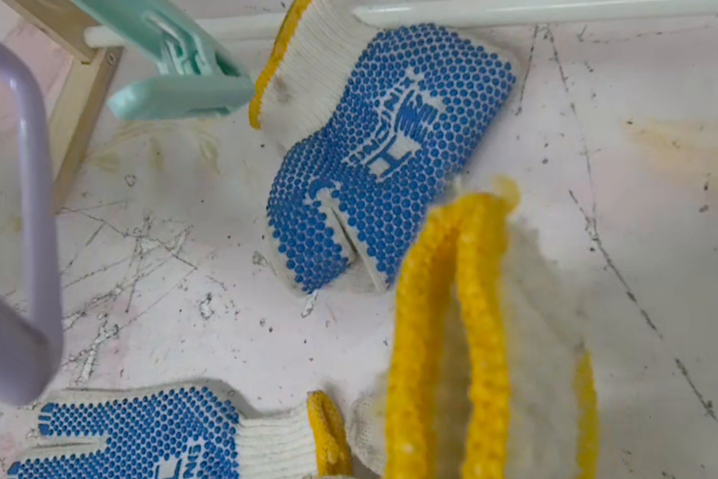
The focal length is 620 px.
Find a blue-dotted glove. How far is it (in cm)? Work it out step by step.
Pixel: (379, 104)
Opposite edges: (288, 276), (413, 26)
Apparent size = √((413 - 288)² + (276 - 26)²) = 280 px
Physical size ≈ 12.0 cm
Distance from the camera = focal length · physical size / apparent size = 620 · 12.0 / 280 = 26.6 cm
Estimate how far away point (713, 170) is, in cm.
22.6
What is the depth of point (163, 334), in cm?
33.2
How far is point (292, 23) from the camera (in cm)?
30.1
